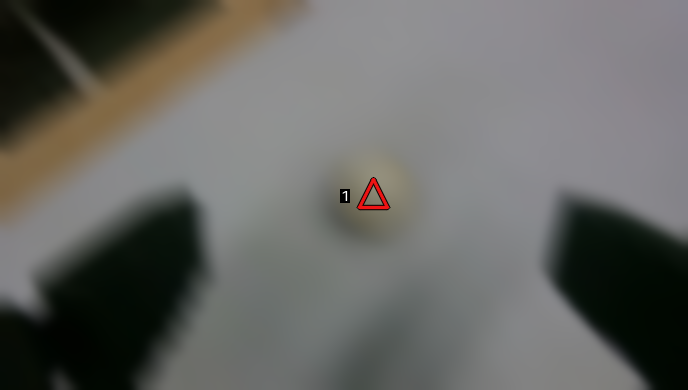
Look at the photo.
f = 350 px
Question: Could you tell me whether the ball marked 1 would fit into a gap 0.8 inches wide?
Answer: No.

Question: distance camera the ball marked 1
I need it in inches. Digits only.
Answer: 6.5

